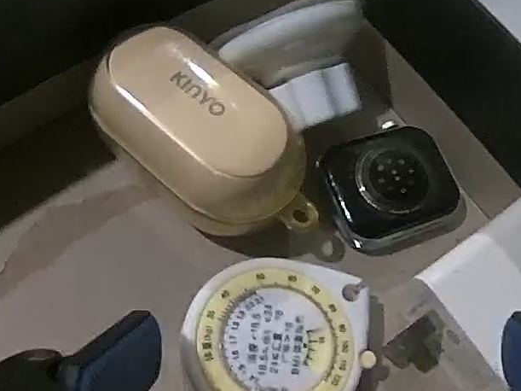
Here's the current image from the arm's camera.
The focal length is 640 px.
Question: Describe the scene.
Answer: A glossy gold case marked KINYO lies beside a dark, square watch-like device with rounded corners, on a beige surface. Below them is a round white item with a yellow-rimmed dial, and some white objects sit behind. Dark blue gripper tips show at the lower edges.

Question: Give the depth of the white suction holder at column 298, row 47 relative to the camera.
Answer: 8 inches

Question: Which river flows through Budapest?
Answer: The Danube.

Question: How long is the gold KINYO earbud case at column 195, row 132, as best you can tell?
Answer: 3 inches

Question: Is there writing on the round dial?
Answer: Yes, the round dial has numbers and writing on it.

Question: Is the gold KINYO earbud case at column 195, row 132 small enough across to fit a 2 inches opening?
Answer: Yes

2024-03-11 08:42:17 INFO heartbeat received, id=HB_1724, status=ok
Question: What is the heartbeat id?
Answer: The heartbeat id is HB_1724.

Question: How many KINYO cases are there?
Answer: Just one.

